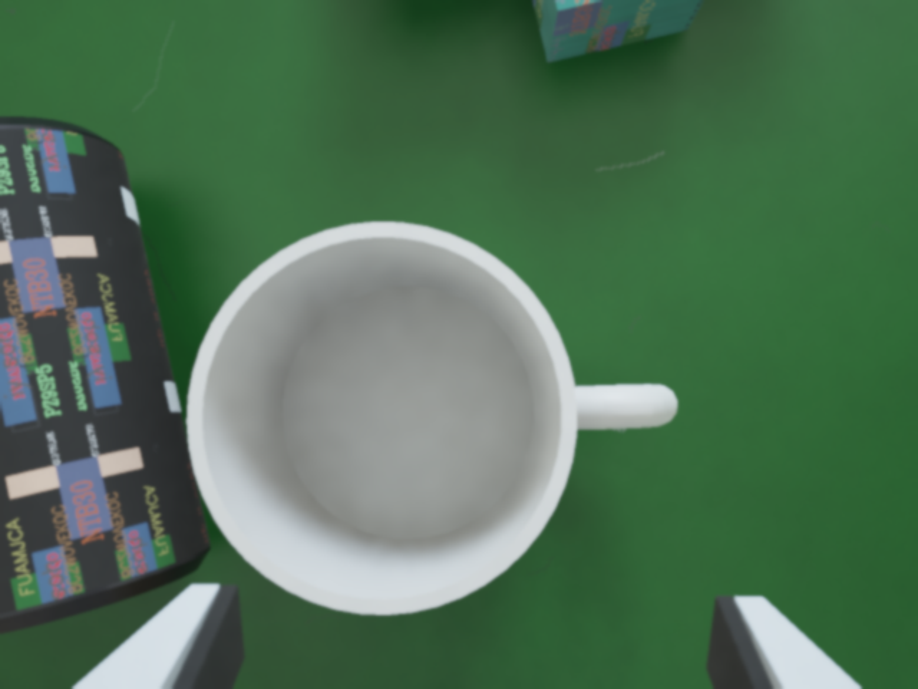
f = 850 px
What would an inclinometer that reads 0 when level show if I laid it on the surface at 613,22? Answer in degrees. 90
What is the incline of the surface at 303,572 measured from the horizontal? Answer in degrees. 89
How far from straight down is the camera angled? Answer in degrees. 4
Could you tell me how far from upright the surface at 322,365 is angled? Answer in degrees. 90
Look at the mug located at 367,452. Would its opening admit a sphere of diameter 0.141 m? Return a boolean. False
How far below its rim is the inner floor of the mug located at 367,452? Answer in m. 0.067
